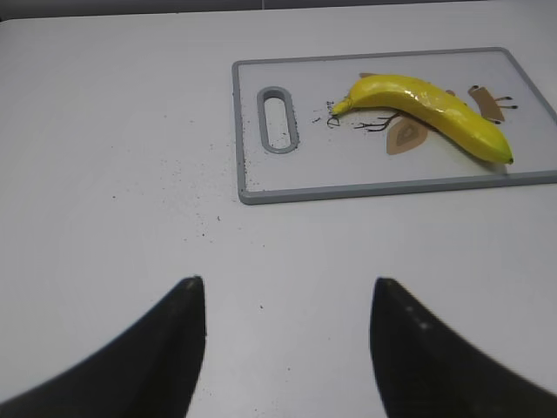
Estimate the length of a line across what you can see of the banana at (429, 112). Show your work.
Actual size ≈ 16.1 cm
Edge pixels: (351, 89), (503, 135)
Size in pixels = sqrt((503 - 351)^2 + (135 - 89)^2) = 159 px
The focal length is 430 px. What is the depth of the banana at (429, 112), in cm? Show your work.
Depth = focal length * actual size / size in pixels = 430 * 16.1 / 159 = 43.5 cm
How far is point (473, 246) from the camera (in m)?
0.376
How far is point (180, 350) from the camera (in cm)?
9.5
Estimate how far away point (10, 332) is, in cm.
33.8
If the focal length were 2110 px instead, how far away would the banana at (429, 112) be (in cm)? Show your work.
Depth = focal length * actual size / size in pixels = 2110 * 16.1 / 159 = 213.7 cm
